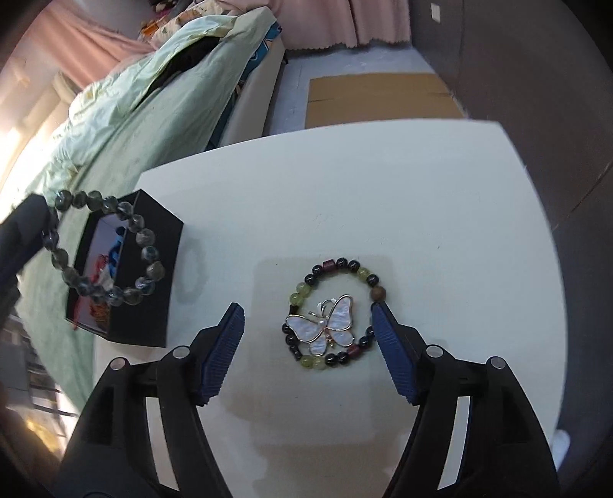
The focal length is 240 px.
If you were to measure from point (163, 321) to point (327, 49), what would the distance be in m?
1.75

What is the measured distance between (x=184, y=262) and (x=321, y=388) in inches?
5.84

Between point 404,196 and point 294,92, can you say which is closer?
point 404,196

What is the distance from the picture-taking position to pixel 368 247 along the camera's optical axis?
149 mm

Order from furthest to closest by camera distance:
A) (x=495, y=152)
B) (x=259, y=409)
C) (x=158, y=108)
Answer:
(x=158, y=108)
(x=495, y=152)
(x=259, y=409)

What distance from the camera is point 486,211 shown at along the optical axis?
0.13 metres

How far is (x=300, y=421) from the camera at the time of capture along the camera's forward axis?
0.12m

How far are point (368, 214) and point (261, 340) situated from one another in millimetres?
111

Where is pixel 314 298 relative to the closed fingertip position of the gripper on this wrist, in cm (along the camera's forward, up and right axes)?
(1.6, 0.3, 0.4)

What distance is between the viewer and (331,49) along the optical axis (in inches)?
46.13

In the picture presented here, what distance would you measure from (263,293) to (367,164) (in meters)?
0.12

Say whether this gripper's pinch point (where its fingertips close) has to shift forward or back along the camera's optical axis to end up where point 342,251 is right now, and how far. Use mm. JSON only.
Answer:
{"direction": "forward", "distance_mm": 24}

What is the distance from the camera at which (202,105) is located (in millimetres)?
414

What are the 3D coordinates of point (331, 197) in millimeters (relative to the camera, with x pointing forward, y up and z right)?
(170, 35, 18)

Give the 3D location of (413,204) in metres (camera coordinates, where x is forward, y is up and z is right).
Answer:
(0.152, 0.029, 0.074)

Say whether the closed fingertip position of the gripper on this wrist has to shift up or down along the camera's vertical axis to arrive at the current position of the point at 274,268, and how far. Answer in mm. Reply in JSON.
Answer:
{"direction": "up", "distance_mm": 21}

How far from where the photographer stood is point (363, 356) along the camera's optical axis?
0.12m

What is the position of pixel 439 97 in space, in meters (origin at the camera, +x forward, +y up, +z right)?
(0.782, 0.667, 0.597)

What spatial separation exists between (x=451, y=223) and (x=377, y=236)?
5.4 centimetres

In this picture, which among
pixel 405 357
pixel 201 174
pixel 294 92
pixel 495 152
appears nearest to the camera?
pixel 405 357

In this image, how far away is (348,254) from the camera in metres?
0.15

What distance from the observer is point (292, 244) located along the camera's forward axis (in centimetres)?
16.4

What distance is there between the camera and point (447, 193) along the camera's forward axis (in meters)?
0.15

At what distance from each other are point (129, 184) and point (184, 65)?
47.1 cm

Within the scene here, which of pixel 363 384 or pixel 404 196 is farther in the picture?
pixel 404 196

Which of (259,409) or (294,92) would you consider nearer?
(259,409)

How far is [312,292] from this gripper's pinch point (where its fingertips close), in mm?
19
